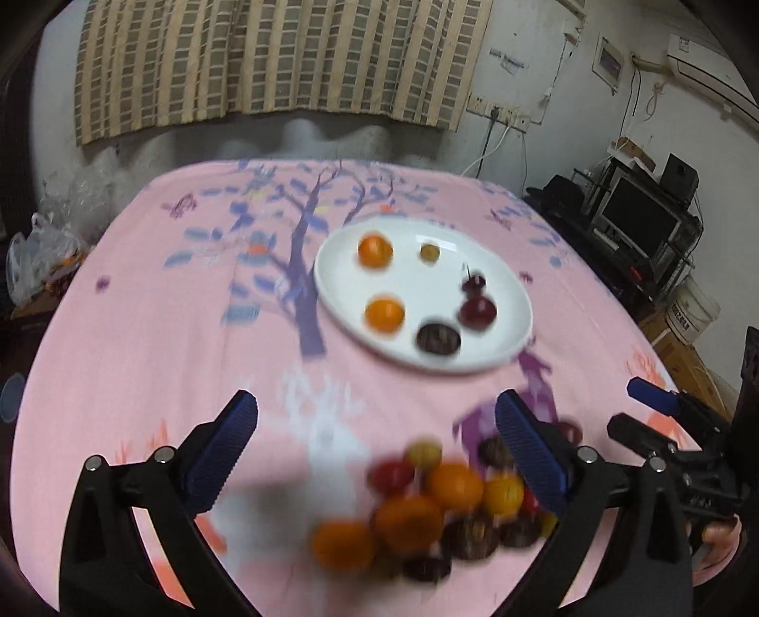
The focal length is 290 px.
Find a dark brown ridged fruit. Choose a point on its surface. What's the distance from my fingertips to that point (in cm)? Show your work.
Where the fingertips would meet: pixel (375, 388), depth ≈ 13.1 cm
Dark brown ridged fruit: pixel (438, 338), depth ≈ 26.2 cm
Ahead = object depth - fingertip depth = 26.2 - 13.1 = 13.1 cm
Right of the fingertips ≈ 5.8 cm
Down from the fingertips ≈ -1.1 cm
Distance = sqrt(ahead^2 + right^2 + down^2) = sqrt(13.1^2 + 5.8^2 + (-1.1)^2) = 14.4 cm
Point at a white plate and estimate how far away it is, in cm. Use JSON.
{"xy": [342, 284], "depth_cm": 31.9}
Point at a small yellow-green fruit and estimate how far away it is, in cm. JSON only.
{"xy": [429, 251], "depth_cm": 37.8}
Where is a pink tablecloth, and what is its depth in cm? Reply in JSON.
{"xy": [166, 332], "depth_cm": 23.1}
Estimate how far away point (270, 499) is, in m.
0.163
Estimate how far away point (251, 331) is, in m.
0.261
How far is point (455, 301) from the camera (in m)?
0.343
